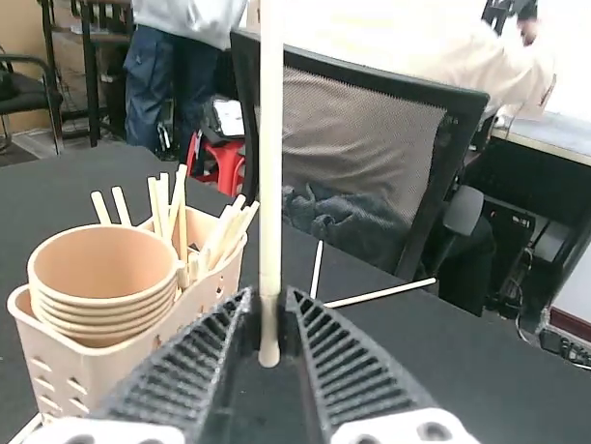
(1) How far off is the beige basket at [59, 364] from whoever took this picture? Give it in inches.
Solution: About 9.0in.
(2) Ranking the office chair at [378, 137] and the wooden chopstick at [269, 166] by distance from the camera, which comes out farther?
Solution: I think the office chair.
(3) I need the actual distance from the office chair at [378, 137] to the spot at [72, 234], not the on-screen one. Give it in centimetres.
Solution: Just about 64.2cm.
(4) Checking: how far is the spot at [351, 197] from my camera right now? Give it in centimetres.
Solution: The spot at [351, 197] sits about 90.0cm away.
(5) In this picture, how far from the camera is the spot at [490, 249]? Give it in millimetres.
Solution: 1197mm.
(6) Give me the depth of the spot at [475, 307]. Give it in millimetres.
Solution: The depth is 1262mm.
